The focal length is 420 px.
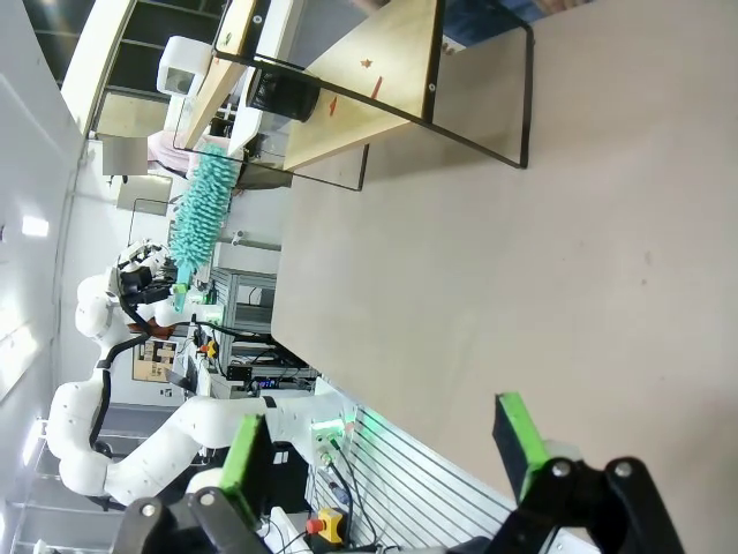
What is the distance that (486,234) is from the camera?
0.506 m

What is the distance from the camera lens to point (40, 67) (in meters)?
2.219

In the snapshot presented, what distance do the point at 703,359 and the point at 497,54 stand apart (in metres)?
0.465

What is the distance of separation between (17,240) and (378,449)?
11.968ft

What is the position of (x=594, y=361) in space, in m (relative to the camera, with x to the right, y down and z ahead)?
(0.219, 0.074, 0.360)

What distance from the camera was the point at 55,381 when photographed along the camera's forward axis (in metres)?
4.170

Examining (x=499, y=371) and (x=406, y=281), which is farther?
(x=406, y=281)

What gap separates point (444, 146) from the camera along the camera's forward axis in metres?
0.589

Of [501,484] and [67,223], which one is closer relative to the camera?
[501,484]

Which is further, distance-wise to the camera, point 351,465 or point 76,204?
point 76,204

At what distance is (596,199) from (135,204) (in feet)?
16.304

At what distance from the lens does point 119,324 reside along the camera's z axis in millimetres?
952

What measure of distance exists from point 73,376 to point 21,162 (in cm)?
303.2

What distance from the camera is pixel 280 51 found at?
5.144 ft

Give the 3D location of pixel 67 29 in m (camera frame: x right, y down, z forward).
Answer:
(-3.485, -2.952, 3.188)

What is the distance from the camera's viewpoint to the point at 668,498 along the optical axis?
265 millimetres

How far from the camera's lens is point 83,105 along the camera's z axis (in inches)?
140.75

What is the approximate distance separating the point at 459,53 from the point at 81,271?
511.8cm

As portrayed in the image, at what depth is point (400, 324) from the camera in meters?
0.639

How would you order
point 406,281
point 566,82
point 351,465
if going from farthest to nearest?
point 351,465 → point 406,281 → point 566,82

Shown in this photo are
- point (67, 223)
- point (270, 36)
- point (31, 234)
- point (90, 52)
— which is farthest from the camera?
point (67, 223)

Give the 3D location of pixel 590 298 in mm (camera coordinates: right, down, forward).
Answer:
(219, 13, 371)

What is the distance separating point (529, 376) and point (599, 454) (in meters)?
0.118
